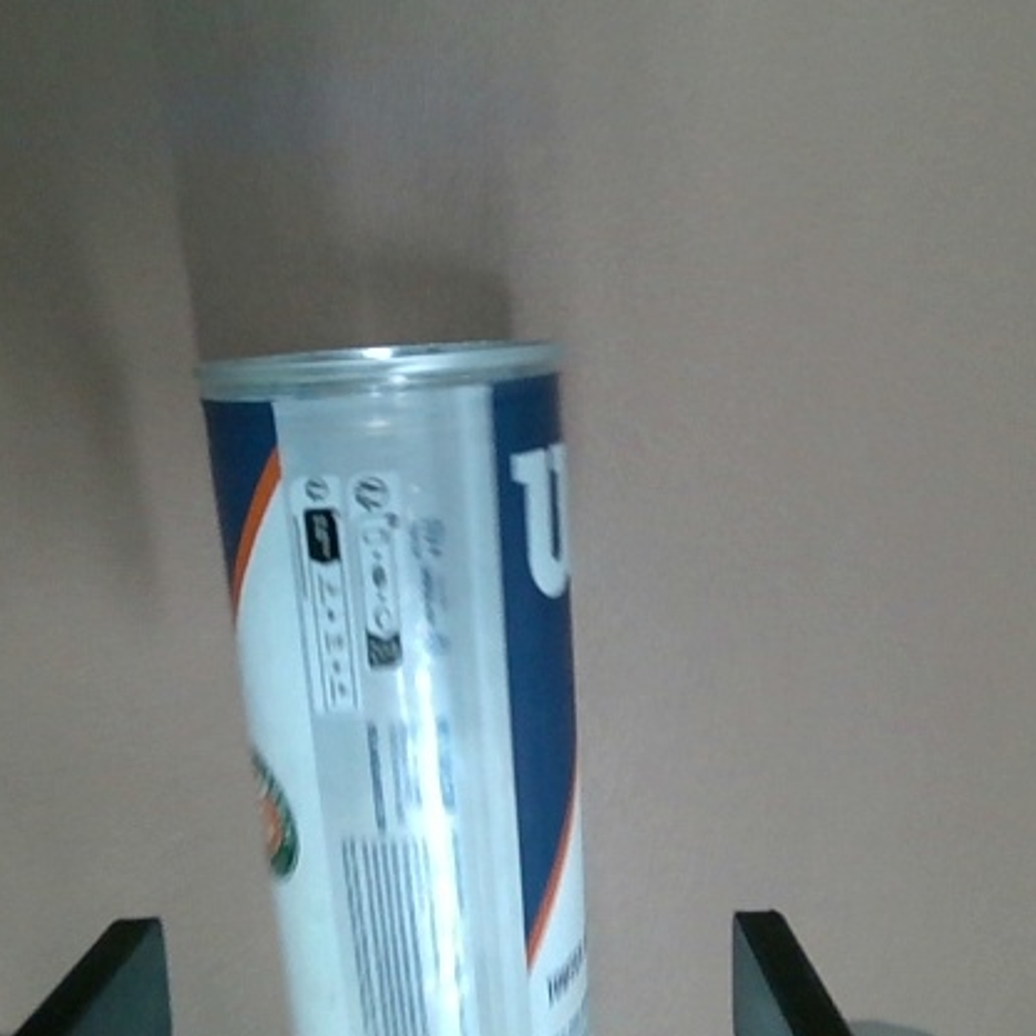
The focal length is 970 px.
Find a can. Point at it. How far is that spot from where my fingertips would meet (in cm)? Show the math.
Where the fingertips would meet: at (451, 930), depth ≈ 16.4 cm
Can: at (391, 478), depth ≈ 16.2 cm
Ahead = object depth − fingertip depth = 16.2 − 16.4 = -0.2 cm
Right of the fingertips ≈ -1.0 cm
Down from the fingertips ≈ -7.7 cm
Total distance = √(ahead² + right² + down²) = √((-0.2)² + (-1.0)² + (-7.7)²) = 7.8 cm
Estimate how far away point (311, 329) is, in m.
0.225
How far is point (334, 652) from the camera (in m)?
0.168
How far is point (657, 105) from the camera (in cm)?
22.4
